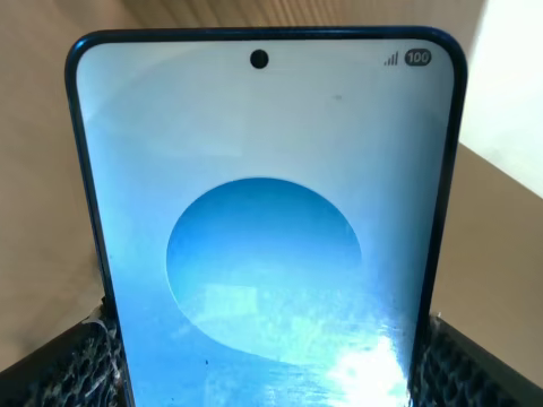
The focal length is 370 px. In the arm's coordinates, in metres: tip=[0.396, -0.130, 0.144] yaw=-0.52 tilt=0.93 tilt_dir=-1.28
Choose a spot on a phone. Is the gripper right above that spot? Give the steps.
Phone: pixel (267, 136)
Spot straight below the gripper: (268, 333)
Offset right in the picture ≈ 0.020 m
Offset up in the picture ≈ 0.043 m
Picture right, in the arm's axes = (cos(yaw), sin(yaw)) = (cos(-0.52), sin(-0.52)) = (0.868, -0.497)
Picture up, in the arm's axes = (-sin(yaw), cos(yaw)) = (0.497, 0.868)
Move = offset right * picture right + offset up * picture up = 0.020 * (0.868, -0.497) + 0.043 * (0.497, 0.868) = (0.039, 0.027) m
Target = tip + move = (0.396, -0.130) + (0.039, 0.027) = (0.435, -0.103) m
Length of the move = sqrt(0.039^2 + 0.027^2) = 0.047 m
Lined up (within 0.02 m)? 0.047 >= 0.02, so no
